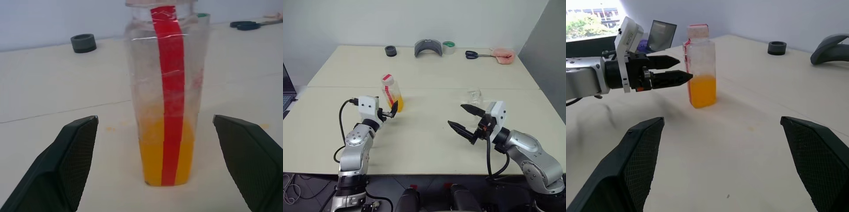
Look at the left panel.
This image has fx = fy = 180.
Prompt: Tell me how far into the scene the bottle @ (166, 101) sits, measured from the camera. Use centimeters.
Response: approx. 10.8 cm

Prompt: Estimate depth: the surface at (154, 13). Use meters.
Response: approx. 0.090 m

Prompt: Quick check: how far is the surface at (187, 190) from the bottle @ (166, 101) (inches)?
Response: approx. 3.7 in

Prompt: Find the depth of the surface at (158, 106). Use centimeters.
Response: approx. 11.1 cm

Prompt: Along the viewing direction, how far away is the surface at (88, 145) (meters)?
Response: approx. 0.084 m

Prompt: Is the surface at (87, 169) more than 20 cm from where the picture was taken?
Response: nope

